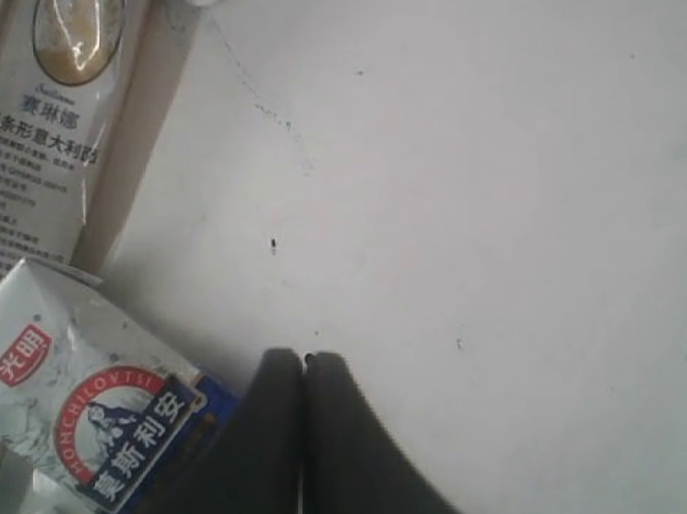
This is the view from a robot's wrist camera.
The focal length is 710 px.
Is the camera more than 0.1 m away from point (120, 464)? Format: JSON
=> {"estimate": true}
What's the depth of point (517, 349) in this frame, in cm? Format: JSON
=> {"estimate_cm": 23.4}
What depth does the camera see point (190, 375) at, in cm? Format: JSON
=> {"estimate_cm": 21.5}
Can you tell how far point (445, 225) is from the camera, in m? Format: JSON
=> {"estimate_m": 0.235}
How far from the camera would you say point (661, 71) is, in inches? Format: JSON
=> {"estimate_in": 8.7}
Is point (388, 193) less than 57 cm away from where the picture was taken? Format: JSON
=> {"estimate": true}
